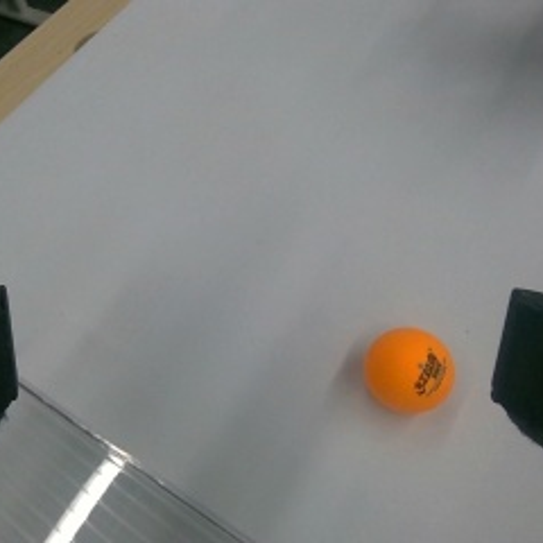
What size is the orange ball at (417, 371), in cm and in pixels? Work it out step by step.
Actual size ≈ 3.8 cm
Edge pixels: (365, 371), (453, 371)
Apparent size = 453 - 365 = 88 px
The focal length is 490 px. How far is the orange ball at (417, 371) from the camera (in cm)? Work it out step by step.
Distance = focal length * actual size / apparent size = 490 * 3.8 / 88 = 21.2 cm
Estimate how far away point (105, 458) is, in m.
0.252
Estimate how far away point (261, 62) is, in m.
0.403
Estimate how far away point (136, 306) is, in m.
0.297
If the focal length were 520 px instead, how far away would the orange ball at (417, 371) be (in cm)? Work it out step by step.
Distance = focal length * actual size / apparent size = 520 * 3.8 / 88 = 22.5 cm
